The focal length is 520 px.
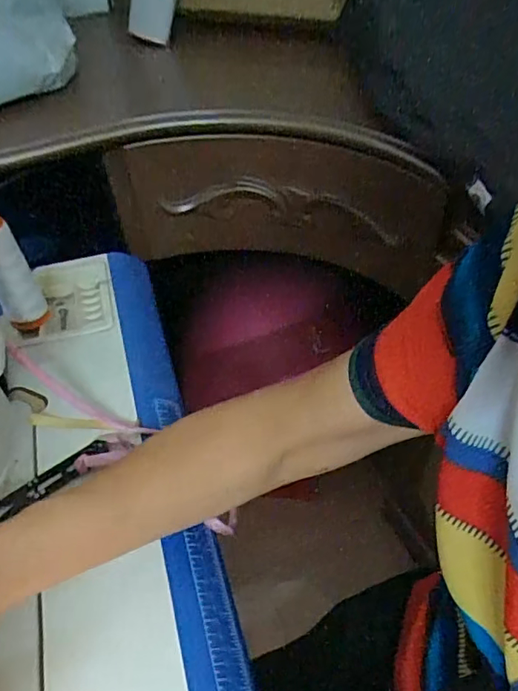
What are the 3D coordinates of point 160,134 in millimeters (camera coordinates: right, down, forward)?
(-127, -269, 752)

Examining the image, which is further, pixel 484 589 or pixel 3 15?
pixel 3 15

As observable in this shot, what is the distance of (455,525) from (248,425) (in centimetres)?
14.6

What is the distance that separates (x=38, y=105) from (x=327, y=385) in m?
0.64

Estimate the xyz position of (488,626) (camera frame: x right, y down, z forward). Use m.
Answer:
(0.145, 0.177, 0.299)

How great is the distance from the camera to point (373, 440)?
13.28 inches

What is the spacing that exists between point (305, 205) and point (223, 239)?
0.537 feet

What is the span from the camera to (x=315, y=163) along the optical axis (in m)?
0.73

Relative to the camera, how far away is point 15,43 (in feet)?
2.49

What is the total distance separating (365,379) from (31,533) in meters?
0.21

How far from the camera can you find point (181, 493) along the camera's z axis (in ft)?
1.08

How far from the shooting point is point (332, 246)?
81.1cm

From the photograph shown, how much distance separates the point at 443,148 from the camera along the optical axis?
2.268ft

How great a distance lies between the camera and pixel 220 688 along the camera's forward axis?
0.31m

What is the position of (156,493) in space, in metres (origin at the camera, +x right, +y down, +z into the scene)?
(-0.064, 0.095, 0.324)

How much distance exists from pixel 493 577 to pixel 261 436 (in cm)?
17.1

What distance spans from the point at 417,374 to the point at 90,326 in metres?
0.38

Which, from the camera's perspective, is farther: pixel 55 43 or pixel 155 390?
pixel 55 43

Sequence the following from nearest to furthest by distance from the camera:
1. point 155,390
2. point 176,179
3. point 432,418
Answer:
point 432,418 → point 155,390 → point 176,179

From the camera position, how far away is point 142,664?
1.027ft

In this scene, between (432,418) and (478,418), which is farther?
(432,418)

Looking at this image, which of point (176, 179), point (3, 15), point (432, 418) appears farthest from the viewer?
point (176, 179)

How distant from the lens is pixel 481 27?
2.157 feet
